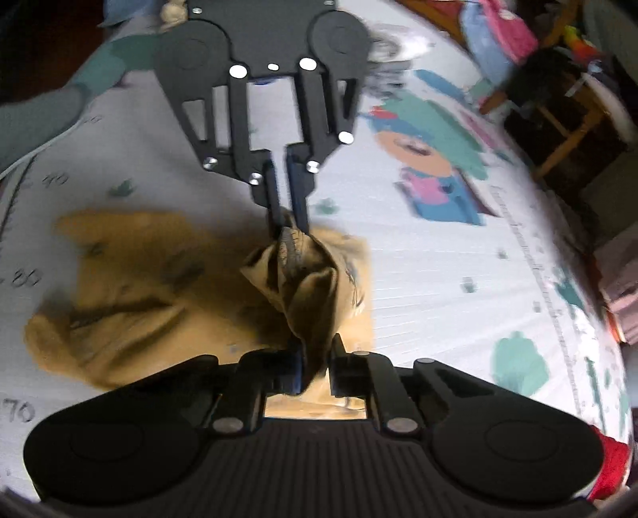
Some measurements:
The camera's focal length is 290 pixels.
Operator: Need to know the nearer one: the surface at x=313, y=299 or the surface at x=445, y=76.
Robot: The surface at x=313, y=299
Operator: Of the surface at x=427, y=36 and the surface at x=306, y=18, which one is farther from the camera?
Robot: The surface at x=427, y=36
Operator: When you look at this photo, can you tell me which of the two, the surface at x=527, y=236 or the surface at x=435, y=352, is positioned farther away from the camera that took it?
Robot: The surface at x=527, y=236
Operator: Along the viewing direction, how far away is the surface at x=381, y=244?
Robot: 30.0 cm
